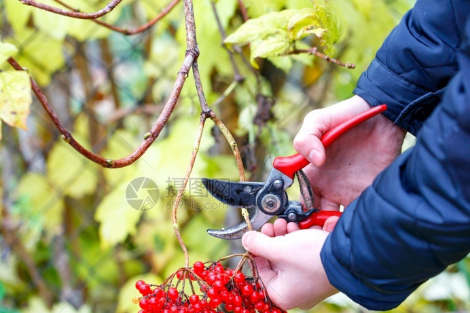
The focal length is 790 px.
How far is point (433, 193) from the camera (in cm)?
58.6
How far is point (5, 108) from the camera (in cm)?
70.2
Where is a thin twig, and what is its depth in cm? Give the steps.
Position in the image: (237, 157)
Edge pixels: (212, 111), (252, 229)
Size in the image = √((252 - 212)² + (229 - 111)²) = 125 px
True size ≈ 10.3 cm
Depth = focal length × true size / size in the image = 790 × 10.3 / 125 = 65.1 cm
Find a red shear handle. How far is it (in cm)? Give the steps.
Position in the image: (326, 140)
Edge pixels: (277, 169), (383, 104)
Size in the image = √((383 - 277)² + (169 - 104)²) = 124 px
True size ≈ 11.0 cm
Depth = focal length × true size / size in the image = 790 × 11.0 / 124 = 70.1 cm
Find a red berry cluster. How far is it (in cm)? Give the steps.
Position in the image: (212, 301)
Edge pixels: (139, 298), (286, 311)
Size in the image = √((286 - 139)² + (311 - 298)²) = 148 px
True size ≈ 12.5 cm
Depth = focal length × true size / size in the image = 790 × 12.5 / 148 = 66.7 cm
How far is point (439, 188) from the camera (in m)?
0.58
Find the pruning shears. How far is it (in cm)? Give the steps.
Position in the image: (277, 187)
Edge pixels: (209, 233), (386, 108)
Size in the image = √((386 - 209)² + (233 - 108)²) = 217 px
True size ≈ 19.3 cm
Depth = focal length × true size / size in the image = 790 × 19.3 / 217 = 70.3 cm
